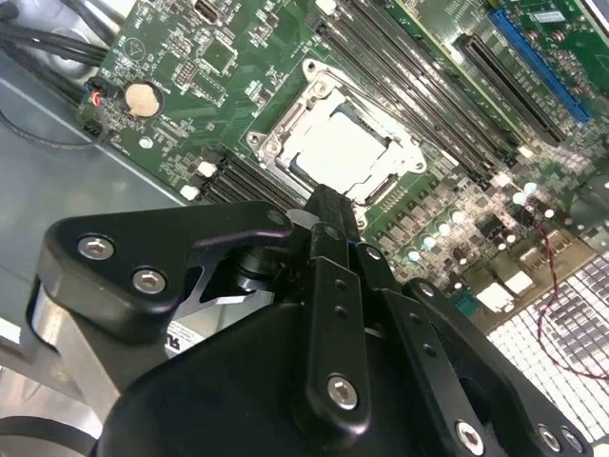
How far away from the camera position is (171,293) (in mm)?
70

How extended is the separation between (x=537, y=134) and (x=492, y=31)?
0.238 ft

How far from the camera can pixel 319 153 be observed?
23.9cm

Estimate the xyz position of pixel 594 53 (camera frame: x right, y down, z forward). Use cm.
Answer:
(12.8, -7.6, 16.4)

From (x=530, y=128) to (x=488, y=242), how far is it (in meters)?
0.085

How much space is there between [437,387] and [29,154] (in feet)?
0.782

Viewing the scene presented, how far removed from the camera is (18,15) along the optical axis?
0.224 m

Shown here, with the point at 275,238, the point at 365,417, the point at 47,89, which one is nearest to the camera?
the point at 365,417

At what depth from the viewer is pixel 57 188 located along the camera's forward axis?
0.734ft

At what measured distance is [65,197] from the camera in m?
0.225

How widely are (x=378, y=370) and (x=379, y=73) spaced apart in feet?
0.620

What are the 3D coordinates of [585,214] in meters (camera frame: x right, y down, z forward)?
(0.193, -0.008, 0.255)

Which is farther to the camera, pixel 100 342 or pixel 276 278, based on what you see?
pixel 276 278

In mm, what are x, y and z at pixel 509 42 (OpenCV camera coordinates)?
(120, -107, 216)

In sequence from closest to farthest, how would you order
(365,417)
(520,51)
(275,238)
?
(365,417) → (275,238) → (520,51)

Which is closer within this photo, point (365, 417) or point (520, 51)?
point (365, 417)

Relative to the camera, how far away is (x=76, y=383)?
0.070m

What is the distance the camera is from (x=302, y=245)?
11.8 centimetres

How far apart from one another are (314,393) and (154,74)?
223mm

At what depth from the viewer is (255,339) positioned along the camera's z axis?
74mm

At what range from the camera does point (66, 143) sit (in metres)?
0.221

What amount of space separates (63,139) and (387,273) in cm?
21.0

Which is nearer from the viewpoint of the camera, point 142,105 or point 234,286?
point 234,286
